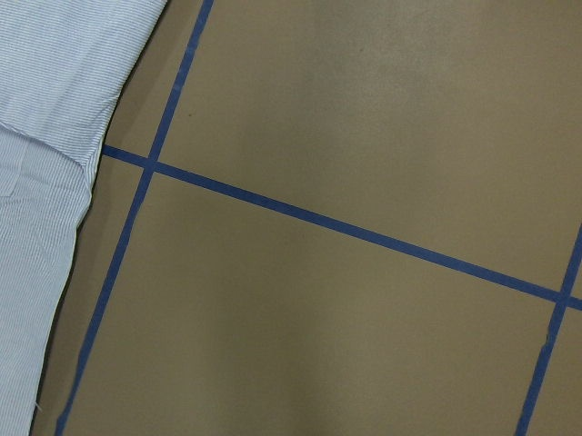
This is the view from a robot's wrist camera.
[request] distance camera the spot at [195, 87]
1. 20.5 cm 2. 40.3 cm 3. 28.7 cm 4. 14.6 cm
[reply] 2. 40.3 cm
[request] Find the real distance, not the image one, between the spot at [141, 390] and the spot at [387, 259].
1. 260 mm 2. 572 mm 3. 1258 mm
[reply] 1. 260 mm
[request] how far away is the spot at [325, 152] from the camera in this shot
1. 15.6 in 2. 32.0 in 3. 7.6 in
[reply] 1. 15.6 in
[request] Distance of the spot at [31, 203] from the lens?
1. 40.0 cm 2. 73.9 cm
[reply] 1. 40.0 cm
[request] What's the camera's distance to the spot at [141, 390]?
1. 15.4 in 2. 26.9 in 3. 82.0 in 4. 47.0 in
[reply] 1. 15.4 in
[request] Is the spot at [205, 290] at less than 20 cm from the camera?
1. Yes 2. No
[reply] 2. No
